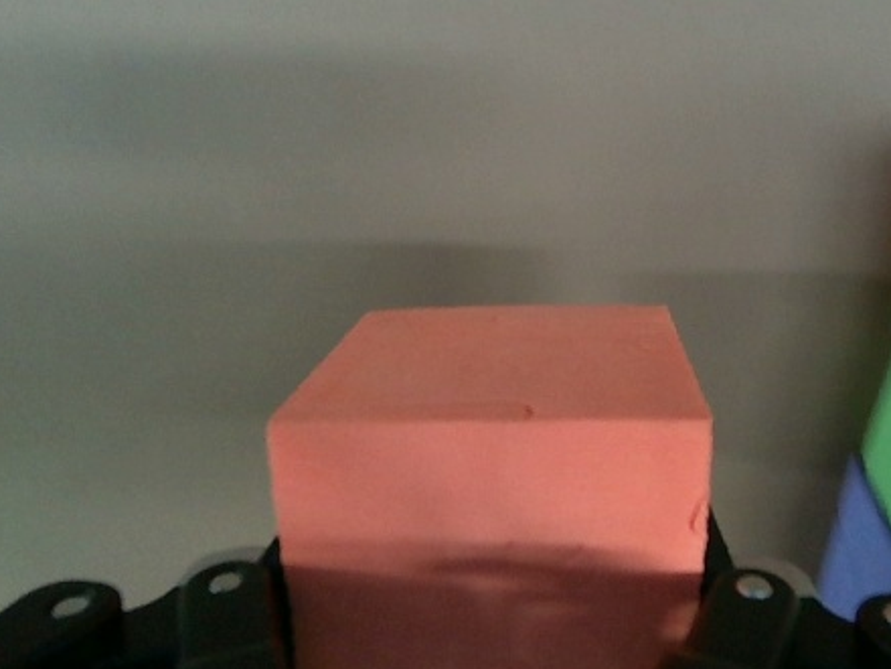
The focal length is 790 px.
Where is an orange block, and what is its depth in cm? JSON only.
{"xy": [489, 473], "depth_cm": 10.9}
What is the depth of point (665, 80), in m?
0.22
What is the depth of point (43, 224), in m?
0.25
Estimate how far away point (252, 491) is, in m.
0.28
